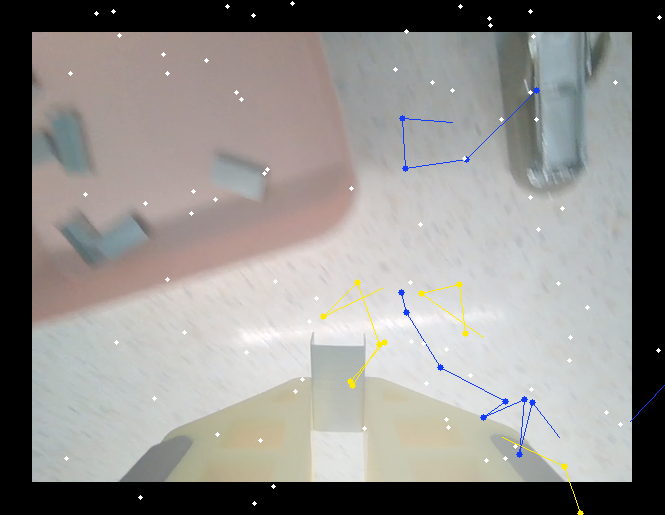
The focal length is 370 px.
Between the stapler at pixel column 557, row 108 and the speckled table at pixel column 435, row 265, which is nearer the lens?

The stapler

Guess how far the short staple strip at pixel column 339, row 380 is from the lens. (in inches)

3.4 inches

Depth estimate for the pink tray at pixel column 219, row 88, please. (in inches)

6.3 inches

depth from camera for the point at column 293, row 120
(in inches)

6.4 inches

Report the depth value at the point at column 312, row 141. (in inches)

6.5 inches

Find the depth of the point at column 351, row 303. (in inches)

7.3 inches

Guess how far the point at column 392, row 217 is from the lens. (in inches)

6.7 inches

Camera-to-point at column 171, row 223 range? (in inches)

7.2 inches

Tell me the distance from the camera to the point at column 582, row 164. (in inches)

5.5 inches

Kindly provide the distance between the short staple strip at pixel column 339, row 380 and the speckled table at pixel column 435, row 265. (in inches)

4.1 inches

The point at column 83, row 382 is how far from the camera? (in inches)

8.7 inches

